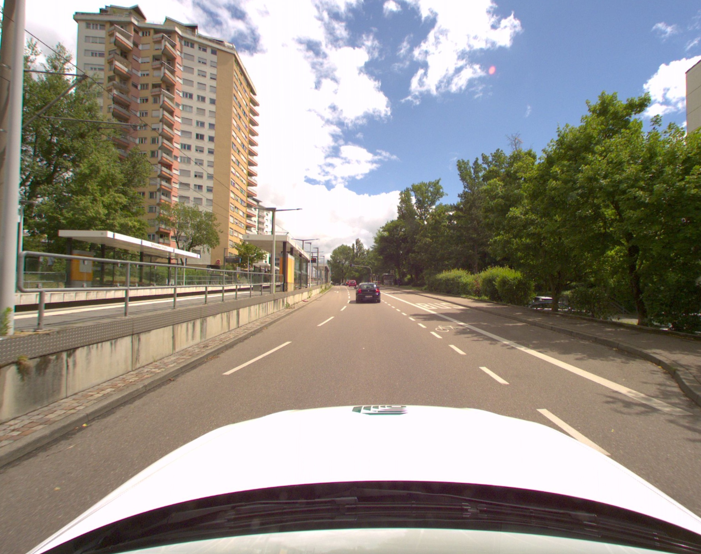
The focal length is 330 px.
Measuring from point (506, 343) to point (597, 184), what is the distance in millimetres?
5205

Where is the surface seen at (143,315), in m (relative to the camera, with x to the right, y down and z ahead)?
(-3.53, 0.66, 5.99)

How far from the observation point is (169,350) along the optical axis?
22.0 ft

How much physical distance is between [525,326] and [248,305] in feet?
30.1

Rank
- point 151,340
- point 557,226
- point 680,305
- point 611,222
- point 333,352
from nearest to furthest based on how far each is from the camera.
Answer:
point 151,340 → point 333,352 → point 680,305 → point 611,222 → point 557,226

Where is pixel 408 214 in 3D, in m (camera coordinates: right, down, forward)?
(10.66, -11.03, 58.77)

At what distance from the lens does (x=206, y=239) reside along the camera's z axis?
62.1 m

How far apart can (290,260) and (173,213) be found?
4698 cm

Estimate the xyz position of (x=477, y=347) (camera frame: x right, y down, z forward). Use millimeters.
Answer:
(2870, 1566, 7194)

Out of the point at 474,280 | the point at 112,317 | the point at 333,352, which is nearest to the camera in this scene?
the point at 112,317

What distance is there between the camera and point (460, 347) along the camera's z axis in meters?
7.39

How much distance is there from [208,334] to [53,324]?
359 centimetres

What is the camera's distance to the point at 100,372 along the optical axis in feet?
16.3

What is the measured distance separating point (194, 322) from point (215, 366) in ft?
6.34

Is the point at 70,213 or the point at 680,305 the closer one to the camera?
the point at 680,305

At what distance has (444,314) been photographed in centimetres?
1454

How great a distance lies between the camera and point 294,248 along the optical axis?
20800 millimetres

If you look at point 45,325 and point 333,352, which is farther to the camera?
point 333,352

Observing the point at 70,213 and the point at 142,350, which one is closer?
the point at 142,350

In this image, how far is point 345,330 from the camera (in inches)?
411

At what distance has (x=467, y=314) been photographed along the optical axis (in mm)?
14309

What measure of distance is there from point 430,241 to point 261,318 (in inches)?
1117

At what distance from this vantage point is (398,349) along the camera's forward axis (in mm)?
7305
